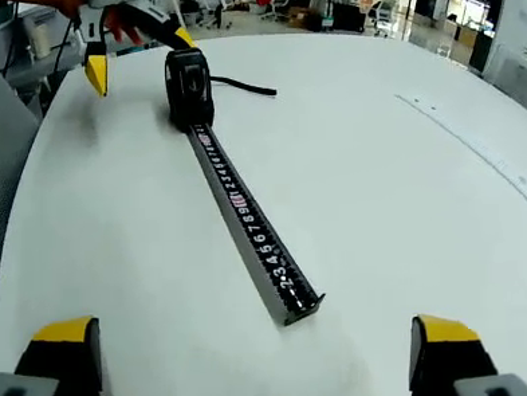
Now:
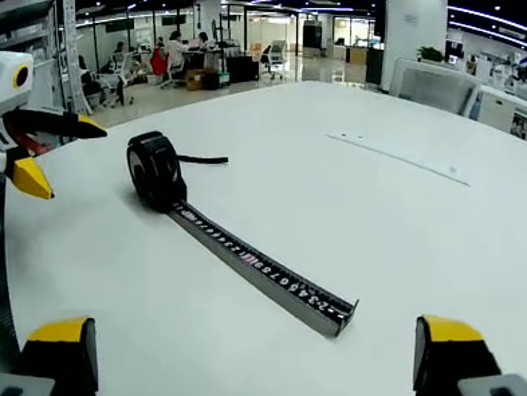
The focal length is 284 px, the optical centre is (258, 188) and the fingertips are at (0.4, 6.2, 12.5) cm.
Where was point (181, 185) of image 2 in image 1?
[209, 108]
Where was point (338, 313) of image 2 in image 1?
[299, 299]
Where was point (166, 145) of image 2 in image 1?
[200, 63]
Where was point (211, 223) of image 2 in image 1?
[221, 152]
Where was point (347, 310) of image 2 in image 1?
[310, 301]
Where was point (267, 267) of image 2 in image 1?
[251, 216]
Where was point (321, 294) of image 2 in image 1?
[291, 269]
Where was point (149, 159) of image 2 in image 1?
[178, 74]
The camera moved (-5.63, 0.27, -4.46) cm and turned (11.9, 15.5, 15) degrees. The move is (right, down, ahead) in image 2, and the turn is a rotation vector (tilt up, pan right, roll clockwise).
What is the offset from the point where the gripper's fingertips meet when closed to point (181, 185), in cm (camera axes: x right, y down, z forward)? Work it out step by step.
Match in image 1: (209, 108)
Lens distortion: small
With the camera's turn undone = (209, 108) rotated by (-11.9, -15.5, -15) degrees = (114, 191)
Parallax in x = 114 - 181 = -67 px
Pixels from centre = 114 - 258 = -144 px
Depth = (focal length * move right - pixels from centre * move ahead) / parallax = (284 * (-5.63) - (-144) * (-4.46)) / (-67) = (-1598.92 - 642.24) / (-67) = -2241.16 / (-67) = 33.5 cm
Right of the camera ≈ -9.3 cm
Down from the camera ≈ -0.3 cm
From the fingertips = (right, down, depth) - fingertips = (-9.3, -0.3, 33.5) - (0.4, 6.2, 12.5) = (-9.7, -6.5, 21.0) cm
Between the fingers? no
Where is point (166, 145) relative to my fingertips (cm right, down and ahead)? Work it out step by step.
Match in image 1: (200, 63)
Lens distortion: large, but it mostly cancels out here
With the camera's turn undone = (200, 63) rotated by (-11.9, -15.5, -15) degrees = (95, 148)
Parallax in x = 95 - 166 = -71 px
Pixels from centre = 95 - 258 = -163 px
Depth = (focal length * move right - pixels from centre * move ahead) / parallax = (284 * (-5.63) - (-163) * (-4.46)) / (-71) = (-1598.92 - 726.98) / (-71) = -2325.9 / (-71) = 32.8 cm
Right of the camera ≈ -11.1 cm
Down from the camera ≈ -5.2 cm
From the fingertips = (right, down, depth) - fingertips = (-11.1, -5.2, 32.8) - (0.4, 6.2, 12.5) = (-11.5, -11.4, 20.3) cm
Between the fingers? no
